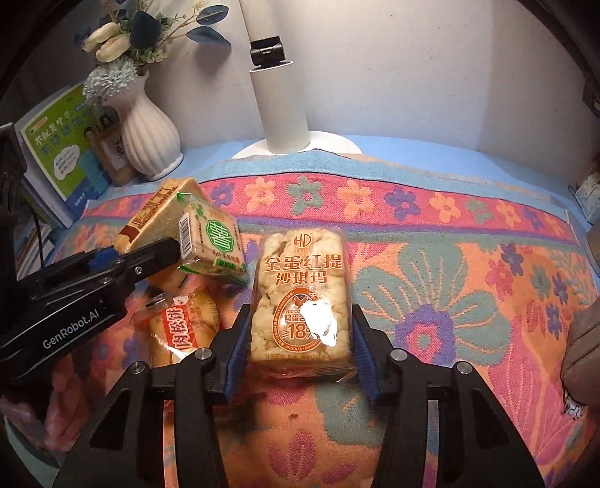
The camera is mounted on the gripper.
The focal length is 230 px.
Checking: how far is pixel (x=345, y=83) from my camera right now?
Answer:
Approx. 229 mm
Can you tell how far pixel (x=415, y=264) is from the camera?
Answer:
Approx. 138 mm
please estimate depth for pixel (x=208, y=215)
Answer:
Approx. 141 mm
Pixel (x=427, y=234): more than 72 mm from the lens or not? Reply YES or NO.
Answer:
YES
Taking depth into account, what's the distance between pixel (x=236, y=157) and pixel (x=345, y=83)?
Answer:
Approx. 168 mm
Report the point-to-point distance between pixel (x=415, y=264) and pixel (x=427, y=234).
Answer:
Approx. 28 mm
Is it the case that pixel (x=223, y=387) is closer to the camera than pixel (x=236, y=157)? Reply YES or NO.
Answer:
YES
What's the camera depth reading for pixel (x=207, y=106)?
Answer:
Approx. 289 mm
